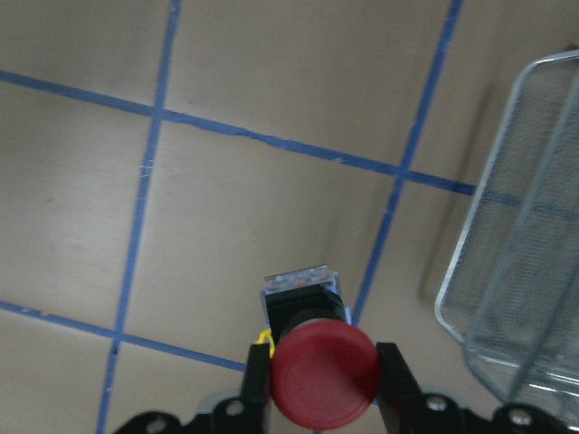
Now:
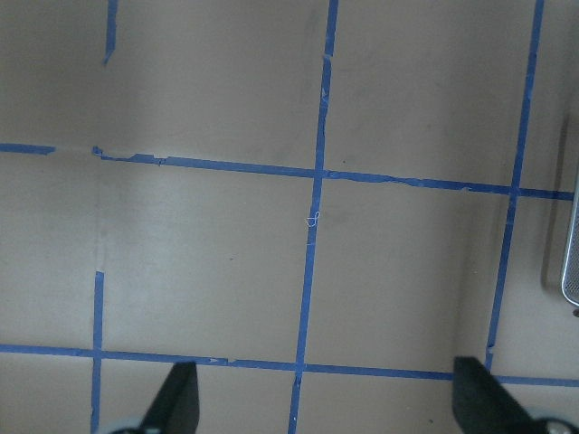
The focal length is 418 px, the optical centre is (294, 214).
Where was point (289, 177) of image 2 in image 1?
[121, 111]
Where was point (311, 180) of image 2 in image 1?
[148, 119]
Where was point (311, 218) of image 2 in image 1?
[144, 166]
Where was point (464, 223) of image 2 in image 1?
[332, 204]
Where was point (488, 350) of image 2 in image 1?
hidden
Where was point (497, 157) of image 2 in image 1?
[385, 127]
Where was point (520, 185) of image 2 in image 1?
[412, 167]
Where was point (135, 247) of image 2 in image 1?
out of view
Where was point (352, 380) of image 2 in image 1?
[177, 362]
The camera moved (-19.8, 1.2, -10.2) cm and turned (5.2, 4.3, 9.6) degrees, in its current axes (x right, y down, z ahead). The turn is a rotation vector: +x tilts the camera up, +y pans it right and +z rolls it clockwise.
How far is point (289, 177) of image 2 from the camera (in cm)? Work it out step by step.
Match in image 1: (121, 111)
Lens distortion: small
Without the rotation = (121, 111) rotated by (-5.2, -4.3, -9.6) degrees = (74, 181)
Disparity in x = 74 - 289 = -215 px
Pixels from centre = 74 - 294 = -220 px
Depth = (focal length × move right - pixels from centre × move ahead) / disparity = (418 × (-19.8) - (-220) × (-10.2)) / (-215) = (-8276.4 - 2244) / (-215) = -10520.4 / (-215) = 48.9 cm
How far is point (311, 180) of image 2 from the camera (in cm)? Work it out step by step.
Match in image 1: (148, 119)
Lens distortion: small
Without the rotation = (148, 119) rotated by (-5.2, -4.3, -9.6) degrees = (103, 184)
Disparity in x = 103 - 311 = -208 px
Pixels from centre = 103 - 294 = -191 px
Depth = (focal length × move right - pixels from centre × move ahead) / disparity = (418 × (-19.8) - (-191) × (-10.2)) / (-208) = (-8276.4 - 1948.2) / (-208) = -10224.6 / (-208) = 49.2 cm
